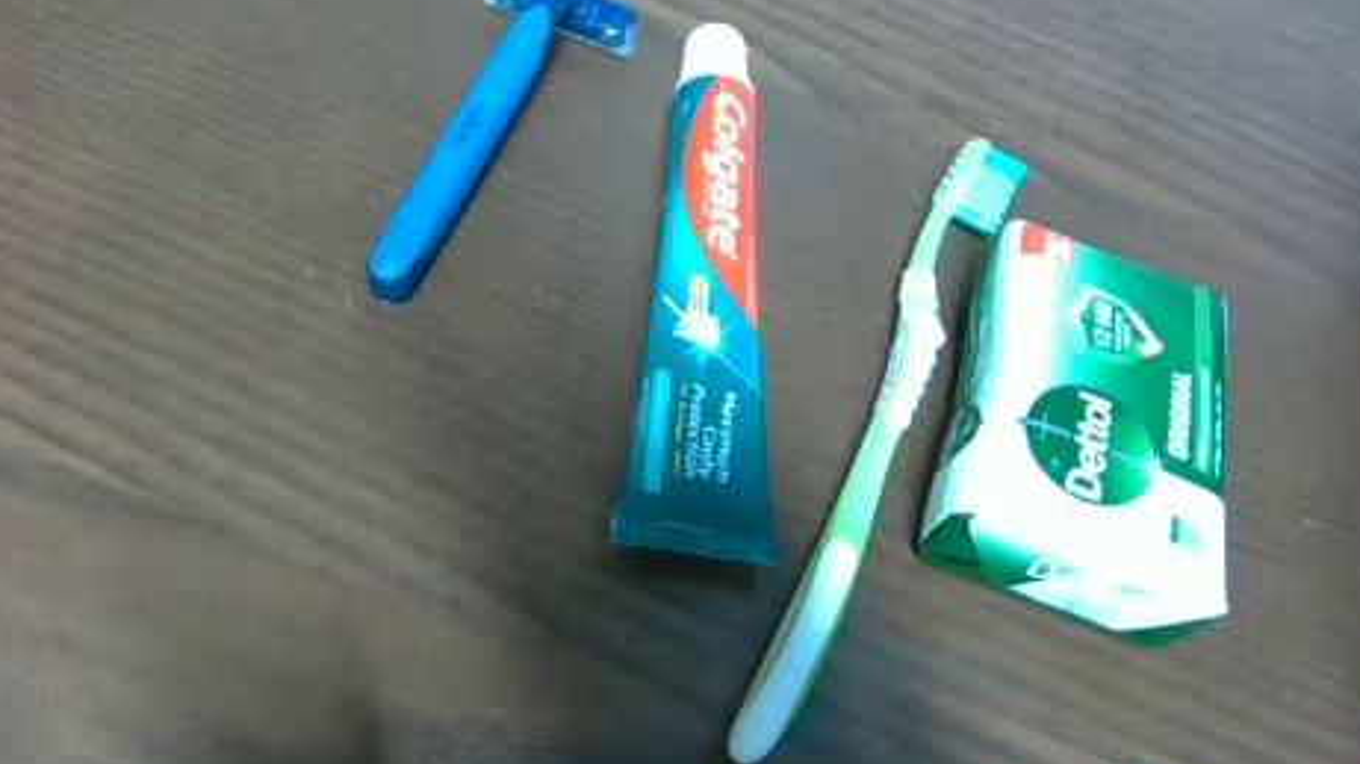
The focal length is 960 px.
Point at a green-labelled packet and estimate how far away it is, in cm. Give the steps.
Location: (1078, 494)
Edge pixels: (957, 400), (1224, 465)
Span in the image = √((1224 - 957)² + (465 - 400)²) = 275 px
Actual span ≈ 5.5 cm
Distance from the camera = focal length · actual span / span in the image = 960 · 5.5 / 275 = 19.2 cm
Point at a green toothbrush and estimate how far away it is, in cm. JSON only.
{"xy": [986, 172], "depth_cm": 25.4}
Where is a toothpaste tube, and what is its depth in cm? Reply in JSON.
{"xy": [697, 494], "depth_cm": 19.5}
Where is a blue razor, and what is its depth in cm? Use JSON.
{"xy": [553, 7], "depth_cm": 25.6}
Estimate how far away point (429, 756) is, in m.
0.172
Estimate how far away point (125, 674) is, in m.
0.170
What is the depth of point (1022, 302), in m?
0.209
